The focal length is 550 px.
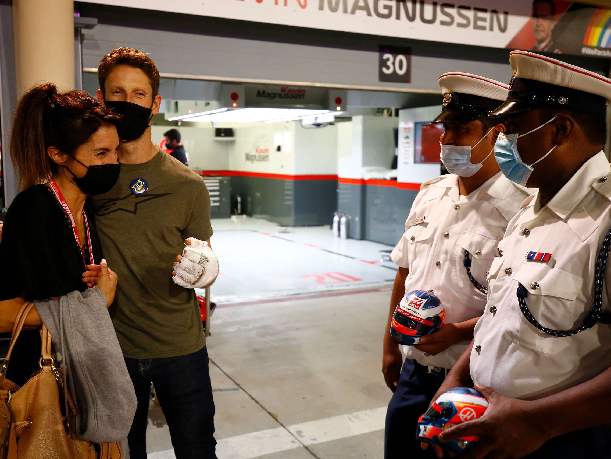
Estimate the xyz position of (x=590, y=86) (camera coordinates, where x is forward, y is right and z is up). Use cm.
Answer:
(128, 67, 33)

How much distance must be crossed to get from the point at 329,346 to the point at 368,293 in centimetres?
183

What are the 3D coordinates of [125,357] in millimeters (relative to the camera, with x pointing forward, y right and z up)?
(1777, -587, -415)

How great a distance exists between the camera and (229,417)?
10.5 feet

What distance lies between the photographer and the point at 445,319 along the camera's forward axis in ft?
6.07

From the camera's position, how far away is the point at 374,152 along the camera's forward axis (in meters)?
9.93

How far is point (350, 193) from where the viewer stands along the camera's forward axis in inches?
400

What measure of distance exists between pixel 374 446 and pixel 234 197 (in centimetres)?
1186

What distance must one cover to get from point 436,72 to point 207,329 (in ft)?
10.6

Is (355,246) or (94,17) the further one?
(355,246)

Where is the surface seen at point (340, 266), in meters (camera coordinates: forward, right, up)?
(7.76, 0.50, -0.52)

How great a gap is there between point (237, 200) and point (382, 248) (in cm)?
591

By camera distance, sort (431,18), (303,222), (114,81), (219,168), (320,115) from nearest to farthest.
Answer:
(114,81) → (431,18) → (320,115) → (303,222) → (219,168)

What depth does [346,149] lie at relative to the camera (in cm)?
1027

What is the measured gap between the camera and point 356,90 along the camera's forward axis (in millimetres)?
5950

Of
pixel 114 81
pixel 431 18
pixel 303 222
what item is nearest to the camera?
pixel 114 81

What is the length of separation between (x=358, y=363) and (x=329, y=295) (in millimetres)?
2035

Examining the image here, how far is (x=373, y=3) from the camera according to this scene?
15.1ft

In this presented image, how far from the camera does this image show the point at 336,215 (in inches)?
414

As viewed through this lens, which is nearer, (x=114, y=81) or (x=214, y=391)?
(x=114, y=81)

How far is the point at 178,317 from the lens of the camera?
183 cm

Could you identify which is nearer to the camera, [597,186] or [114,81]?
[597,186]

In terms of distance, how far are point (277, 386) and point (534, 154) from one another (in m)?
2.72
